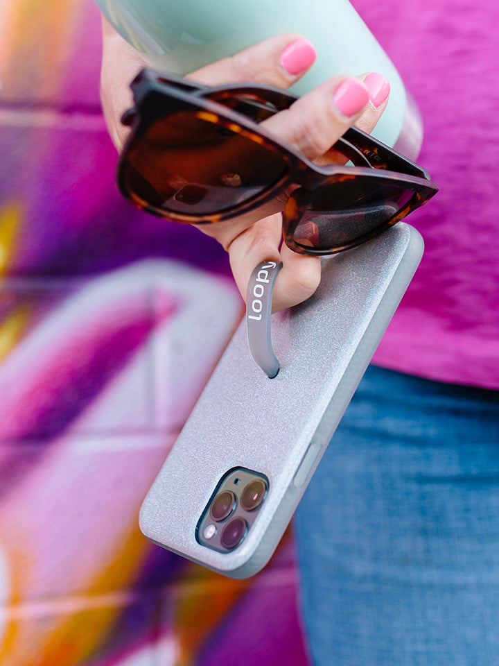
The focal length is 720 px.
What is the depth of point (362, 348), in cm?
29.2
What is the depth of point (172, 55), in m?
0.26
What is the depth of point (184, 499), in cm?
33.1
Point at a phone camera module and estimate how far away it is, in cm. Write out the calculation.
Pixel: (232, 510)
Endpoints: (209, 547), (255, 472)
Apparent span = √((255 - 209)² + (547 - 472)²) = 88 px
Actual span ≈ 3.8 cm
Depth = focal length · actual span / apparent span = 720 · 3.8 / 88 = 31.1 cm
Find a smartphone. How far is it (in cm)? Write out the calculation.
Pixel: (276, 414)
Endpoints: (179, 553), (403, 223)
Apparent span = √((403 - 179)² + (553 - 223)²) = 399 px
Actual span ≈ 17.0 cm
Depth = focal length · actual span / apparent span = 720 · 17.0 / 399 = 30.7 cm
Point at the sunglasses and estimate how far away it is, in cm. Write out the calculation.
Pixel: (256, 166)
Endpoints: (123, 122), (419, 205)
Apparent span = √((419 - 123)² + (205 - 122)²) = 307 px
Actual span ≈ 10.7 cm
Depth = focal length · actual span / apparent span = 720 · 10.7 / 307 = 25.1 cm
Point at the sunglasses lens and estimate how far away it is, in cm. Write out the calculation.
Pixel: (197, 167)
Endpoints: (122, 166), (285, 167)
Apparent span = √((285 - 122)² + (167 - 166)²) = 163 px
Actual span ≈ 5.6 cm
Depth = focal length · actual span / apparent span = 720 · 5.6 / 163 = 24.7 cm
